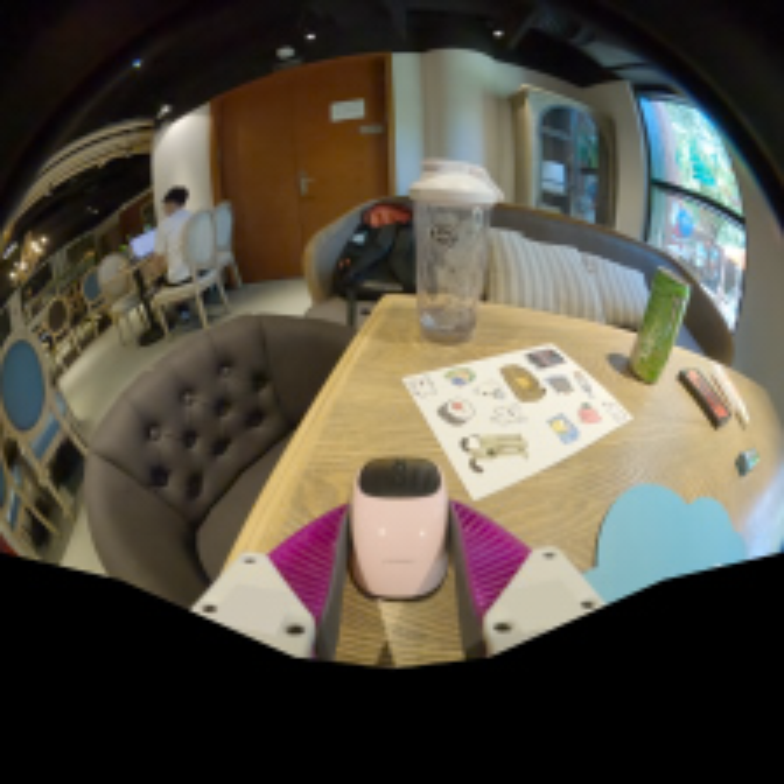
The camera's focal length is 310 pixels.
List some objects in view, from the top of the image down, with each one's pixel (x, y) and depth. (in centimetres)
- clear plastic cup: [453, 243]; 28.0 cm
- black backpack: [379, 260]; 105.3 cm
- striped cushion: [526, 274]; 94.3 cm
- striped cushion: [624, 292]; 88.2 cm
- white sticker sheet: [502, 421]; 26.6 cm
- brown tufted armchair: [183, 456]; 44.8 cm

